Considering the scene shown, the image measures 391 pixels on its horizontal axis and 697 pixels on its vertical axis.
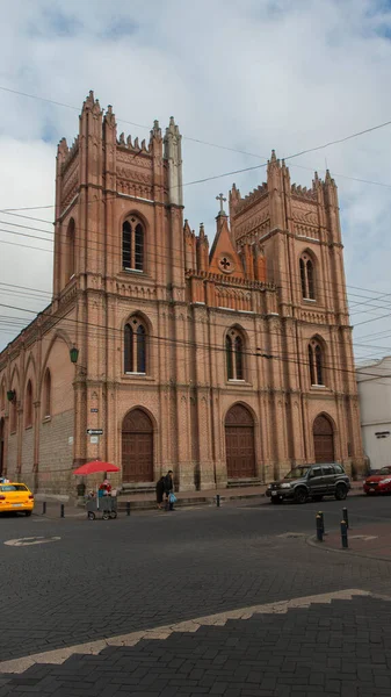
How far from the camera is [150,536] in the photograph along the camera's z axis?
47.0 ft

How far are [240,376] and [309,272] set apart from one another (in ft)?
33.9

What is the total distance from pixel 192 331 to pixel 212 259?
5.88 m

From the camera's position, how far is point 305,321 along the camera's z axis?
38.3 m

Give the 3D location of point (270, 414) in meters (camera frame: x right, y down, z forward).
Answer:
(4.65, 4.04, 35.38)

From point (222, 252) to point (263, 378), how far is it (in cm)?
864

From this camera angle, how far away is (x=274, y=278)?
126 feet

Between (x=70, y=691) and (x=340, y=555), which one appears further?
(x=340, y=555)

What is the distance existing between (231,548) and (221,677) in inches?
288

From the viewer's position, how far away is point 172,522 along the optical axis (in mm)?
17688

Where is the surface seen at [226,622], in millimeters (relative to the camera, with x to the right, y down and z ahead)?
(346, 3018, 6332)

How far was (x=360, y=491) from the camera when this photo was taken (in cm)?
3036

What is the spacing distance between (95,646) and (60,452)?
26218mm

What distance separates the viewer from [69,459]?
1164 inches

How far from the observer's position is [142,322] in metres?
32.1

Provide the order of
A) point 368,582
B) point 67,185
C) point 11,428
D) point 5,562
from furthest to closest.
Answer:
1. point 11,428
2. point 67,185
3. point 5,562
4. point 368,582

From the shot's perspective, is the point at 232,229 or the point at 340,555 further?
the point at 232,229

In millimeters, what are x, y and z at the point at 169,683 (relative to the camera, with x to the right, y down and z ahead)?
(-206, 2696, 4617)

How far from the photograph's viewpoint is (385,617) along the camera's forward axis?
644 centimetres

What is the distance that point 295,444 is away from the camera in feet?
116

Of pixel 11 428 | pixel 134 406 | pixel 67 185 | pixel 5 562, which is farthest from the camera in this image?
pixel 11 428

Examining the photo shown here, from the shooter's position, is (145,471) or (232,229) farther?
(232,229)

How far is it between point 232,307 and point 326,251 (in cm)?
974
